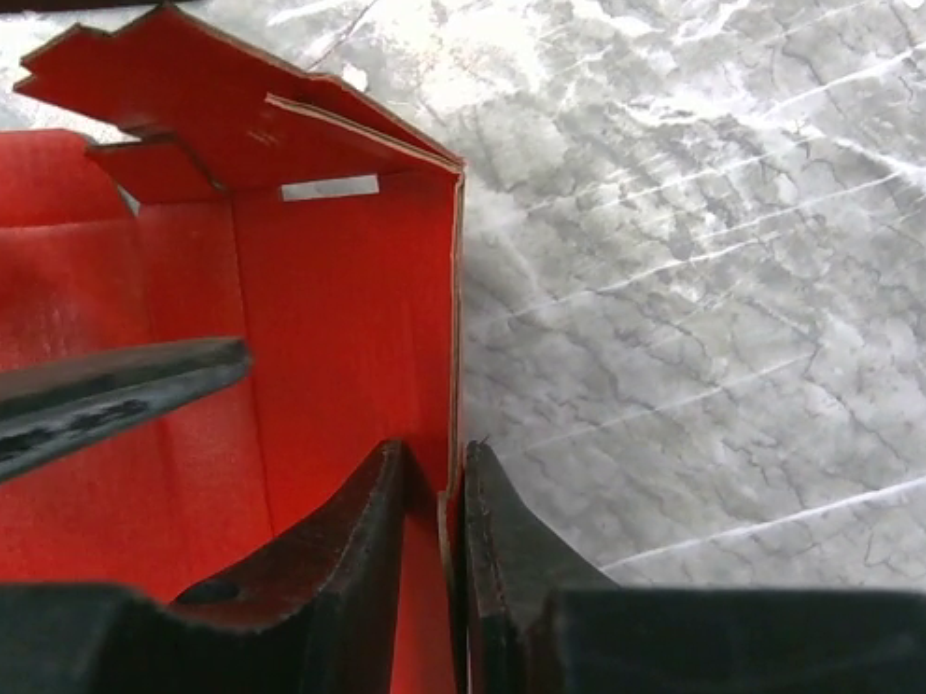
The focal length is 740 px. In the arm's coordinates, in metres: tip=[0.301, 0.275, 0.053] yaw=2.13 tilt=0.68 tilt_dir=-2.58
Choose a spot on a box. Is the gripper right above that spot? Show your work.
Box: at (8, 250)
Going straight down, the gripper lands at: (441, 410)
Error right in the picture ≈ -0.100 m
Error up in the picture ≈ 0.042 m
Picture right, in the arm's axes = (cos(yaw), sin(yaw)) = (cos(2.13), sin(2.13)) = (-0.531, 0.848)
Picture up, in the arm's axes = (-sin(yaw), cos(yaw)) = (-0.848, -0.531)
Move = error right × picture right + error up × picture up = -0.100 × (-0.531, 0.848) + 0.042 × (-0.848, -0.531) = (0.017, -0.107) m
Goal = tip + move = (0.301, 0.275) + (0.017, -0.107) = (0.318, 0.168) m
Length of the move = √(0.017² + (-0.107)²) = 0.108 m
Lined up (within 0.02 m)? 0.108 ≥ 0.02, so no
